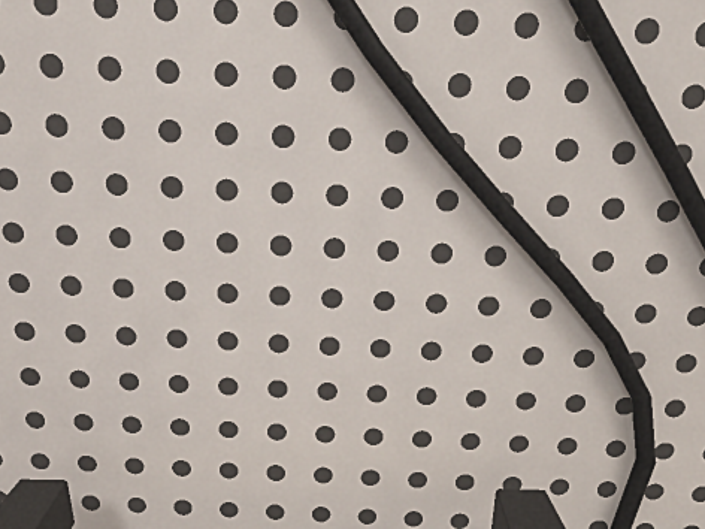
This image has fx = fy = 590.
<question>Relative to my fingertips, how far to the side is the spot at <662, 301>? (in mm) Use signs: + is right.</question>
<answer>61</answer>
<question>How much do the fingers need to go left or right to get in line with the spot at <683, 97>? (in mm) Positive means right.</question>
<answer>59</answer>
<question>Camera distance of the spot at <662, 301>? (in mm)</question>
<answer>94</answer>
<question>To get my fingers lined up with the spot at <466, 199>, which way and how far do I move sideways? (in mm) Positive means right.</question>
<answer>29</answer>
